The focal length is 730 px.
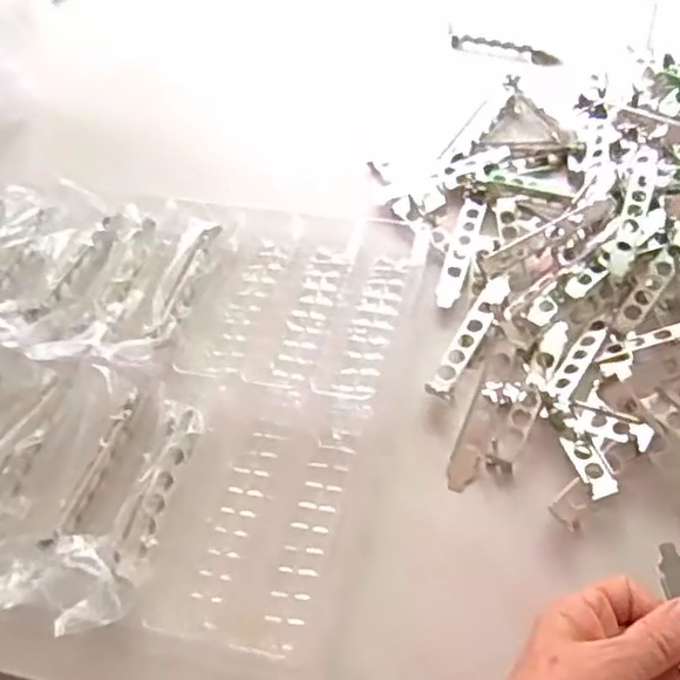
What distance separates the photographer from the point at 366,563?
1.511 ft

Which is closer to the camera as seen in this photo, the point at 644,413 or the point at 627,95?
the point at 644,413

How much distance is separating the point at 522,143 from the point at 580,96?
7.0 cm

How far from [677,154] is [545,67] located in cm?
19.2

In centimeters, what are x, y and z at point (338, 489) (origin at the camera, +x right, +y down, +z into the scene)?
(0.0, 9.9, 49.2)

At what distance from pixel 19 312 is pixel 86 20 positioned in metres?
0.497

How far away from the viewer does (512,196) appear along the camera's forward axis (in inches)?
23.66

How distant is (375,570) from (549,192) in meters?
0.355

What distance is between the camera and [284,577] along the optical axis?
46.5 cm

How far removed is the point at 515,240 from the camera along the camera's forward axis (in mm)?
575

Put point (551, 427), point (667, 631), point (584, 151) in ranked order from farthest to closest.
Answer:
point (584, 151) → point (551, 427) → point (667, 631)

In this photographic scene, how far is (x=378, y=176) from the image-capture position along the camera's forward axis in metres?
0.656

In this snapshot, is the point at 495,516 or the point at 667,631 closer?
the point at 667,631

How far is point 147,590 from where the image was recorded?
46.6 centimetres

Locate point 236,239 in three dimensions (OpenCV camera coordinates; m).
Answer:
(-0.086, -0.085, 0.632)

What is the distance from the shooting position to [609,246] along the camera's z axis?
0.544m

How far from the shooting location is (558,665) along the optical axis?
0.345 meters

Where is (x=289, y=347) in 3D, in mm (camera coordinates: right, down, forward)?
(-37, 6, 562)

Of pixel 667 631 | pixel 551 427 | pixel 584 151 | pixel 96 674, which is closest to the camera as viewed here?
pixel 667 631

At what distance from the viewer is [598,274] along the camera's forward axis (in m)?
0.535

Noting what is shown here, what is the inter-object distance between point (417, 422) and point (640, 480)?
5.99 inches

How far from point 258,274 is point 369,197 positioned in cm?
12.0

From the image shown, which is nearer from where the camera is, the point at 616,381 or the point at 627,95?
the point at 616,381
